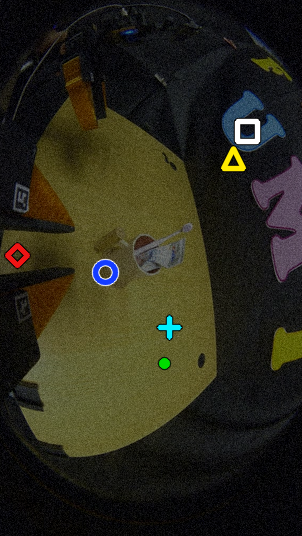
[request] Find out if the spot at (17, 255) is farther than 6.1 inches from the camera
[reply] yes
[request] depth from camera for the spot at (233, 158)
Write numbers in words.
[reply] twenty inches
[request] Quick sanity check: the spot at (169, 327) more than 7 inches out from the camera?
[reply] yes
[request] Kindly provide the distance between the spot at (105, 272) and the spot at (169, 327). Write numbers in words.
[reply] ten inches
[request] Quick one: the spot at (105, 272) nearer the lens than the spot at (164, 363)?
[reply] yes
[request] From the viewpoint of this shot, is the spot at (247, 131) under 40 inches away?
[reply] yes
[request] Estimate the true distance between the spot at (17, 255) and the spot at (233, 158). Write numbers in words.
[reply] thirty-three inches
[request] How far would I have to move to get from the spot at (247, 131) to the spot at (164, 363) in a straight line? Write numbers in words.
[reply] thirty-five inches
